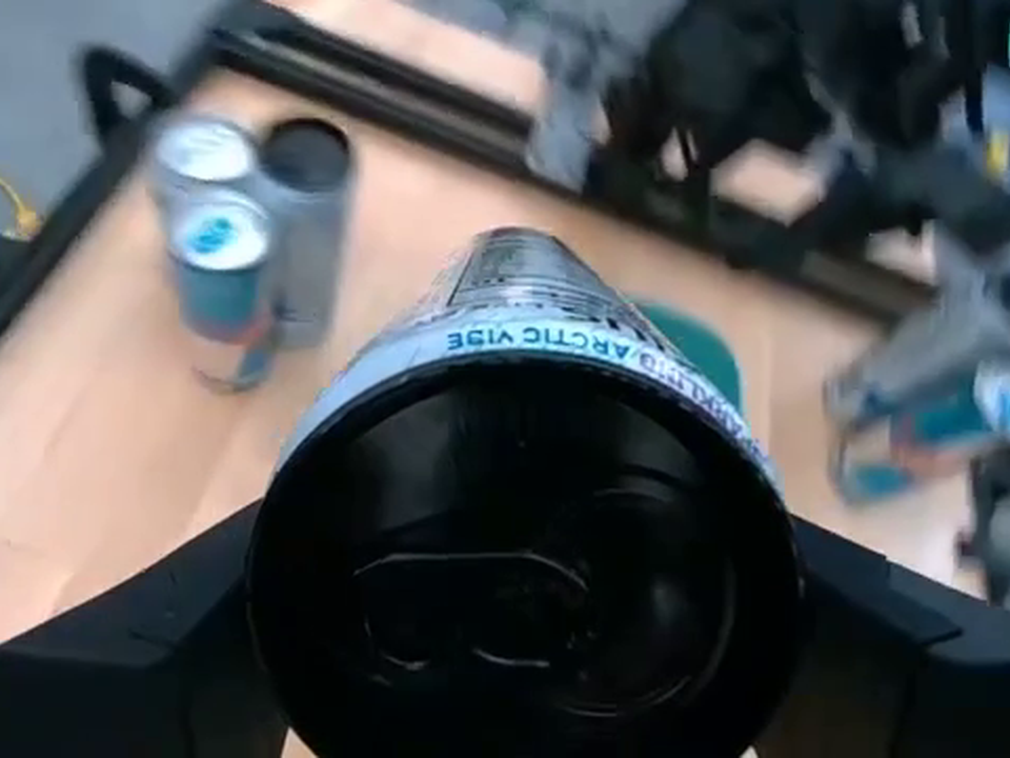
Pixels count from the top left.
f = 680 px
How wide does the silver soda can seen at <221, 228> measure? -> 2.0 in.
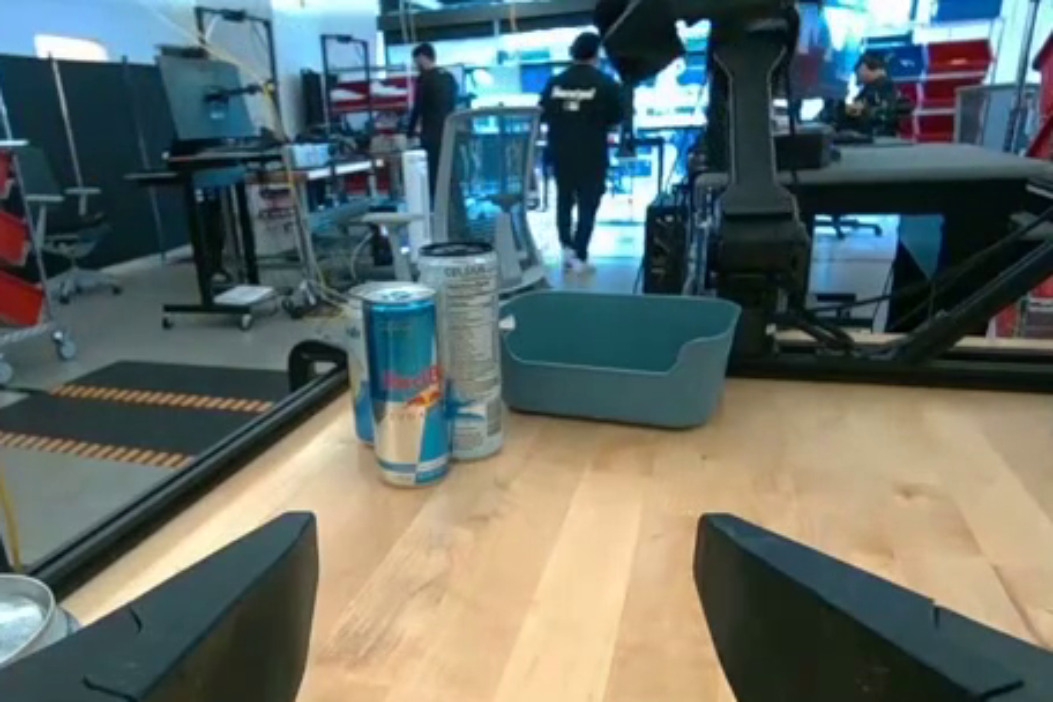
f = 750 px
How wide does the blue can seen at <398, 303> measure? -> 2.1 in.
